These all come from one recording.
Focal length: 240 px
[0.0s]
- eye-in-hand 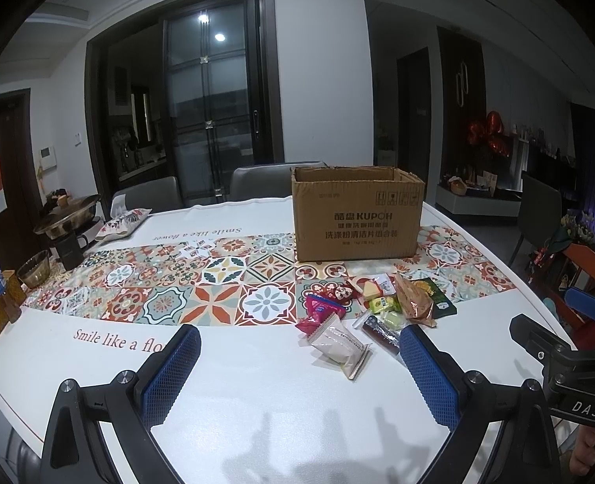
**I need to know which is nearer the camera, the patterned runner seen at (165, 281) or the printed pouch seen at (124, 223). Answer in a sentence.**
I'd say the patterned runner.

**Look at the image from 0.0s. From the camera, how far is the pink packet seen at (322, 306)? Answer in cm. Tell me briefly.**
29.0 cm from the camera.

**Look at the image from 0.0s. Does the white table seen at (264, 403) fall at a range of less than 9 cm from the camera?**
Nope

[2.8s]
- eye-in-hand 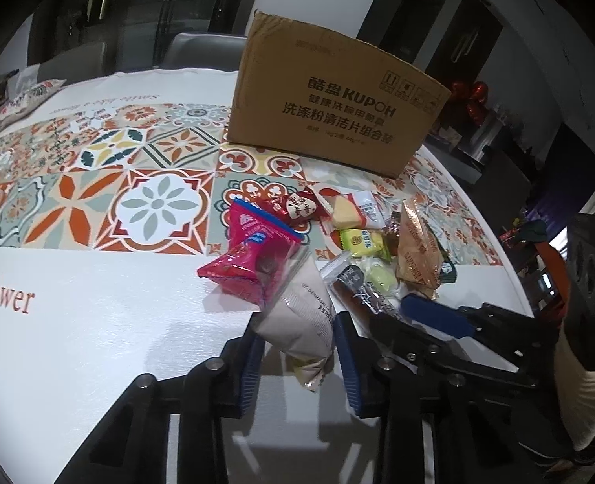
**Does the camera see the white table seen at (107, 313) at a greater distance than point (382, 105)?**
Nope

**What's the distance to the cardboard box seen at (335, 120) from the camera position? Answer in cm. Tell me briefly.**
Maybe 23.6 cm.

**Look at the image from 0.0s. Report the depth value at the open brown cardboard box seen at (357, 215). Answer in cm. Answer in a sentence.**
The depth is 39.8 cm.

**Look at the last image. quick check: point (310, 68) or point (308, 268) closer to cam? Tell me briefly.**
Point (308, 268), I think.

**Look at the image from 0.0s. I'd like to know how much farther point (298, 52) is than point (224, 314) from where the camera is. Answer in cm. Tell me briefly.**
Estimated 83.3 cm.

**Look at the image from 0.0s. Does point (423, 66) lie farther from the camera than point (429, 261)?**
Yep

